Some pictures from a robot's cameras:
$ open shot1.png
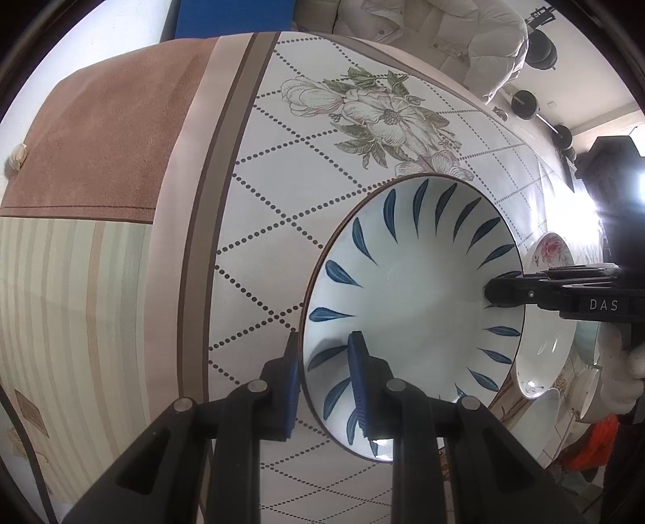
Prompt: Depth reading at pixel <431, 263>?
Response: 6.0 inches.

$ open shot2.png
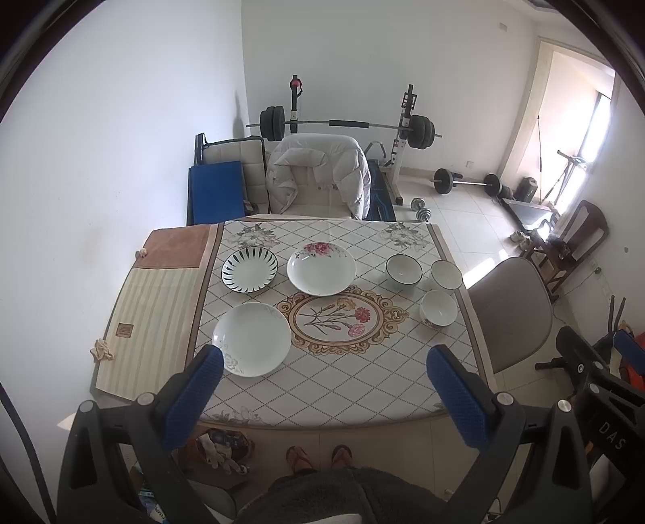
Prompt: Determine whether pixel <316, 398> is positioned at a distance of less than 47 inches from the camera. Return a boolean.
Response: True

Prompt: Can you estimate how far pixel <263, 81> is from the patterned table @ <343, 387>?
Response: 91.1 inches.

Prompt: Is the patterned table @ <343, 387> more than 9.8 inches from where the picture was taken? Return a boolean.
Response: True

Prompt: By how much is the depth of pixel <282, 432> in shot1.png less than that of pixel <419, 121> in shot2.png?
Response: 60.9 inches.

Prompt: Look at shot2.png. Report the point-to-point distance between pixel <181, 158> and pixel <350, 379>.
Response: 46.6 inches.

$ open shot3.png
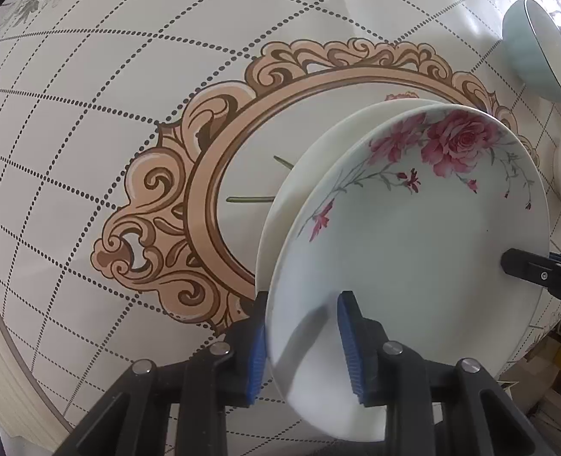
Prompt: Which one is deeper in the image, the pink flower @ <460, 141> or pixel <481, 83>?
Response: Pixel <481, 83>.

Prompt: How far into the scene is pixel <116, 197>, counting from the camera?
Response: 5.5 inches.

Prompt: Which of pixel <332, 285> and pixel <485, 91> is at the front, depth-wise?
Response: Pixel <332, 285>.

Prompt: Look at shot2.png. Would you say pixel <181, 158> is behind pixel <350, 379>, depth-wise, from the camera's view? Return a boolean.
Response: True

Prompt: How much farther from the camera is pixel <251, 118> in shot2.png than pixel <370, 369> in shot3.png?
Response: 73.8 inches.

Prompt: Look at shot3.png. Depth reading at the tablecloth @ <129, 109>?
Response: 5.2 inches.

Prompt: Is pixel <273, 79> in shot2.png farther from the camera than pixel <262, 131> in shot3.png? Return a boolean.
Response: True

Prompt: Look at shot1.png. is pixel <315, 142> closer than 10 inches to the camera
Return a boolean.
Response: True

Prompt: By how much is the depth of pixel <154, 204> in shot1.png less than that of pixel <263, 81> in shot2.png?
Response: 59.0 inches.

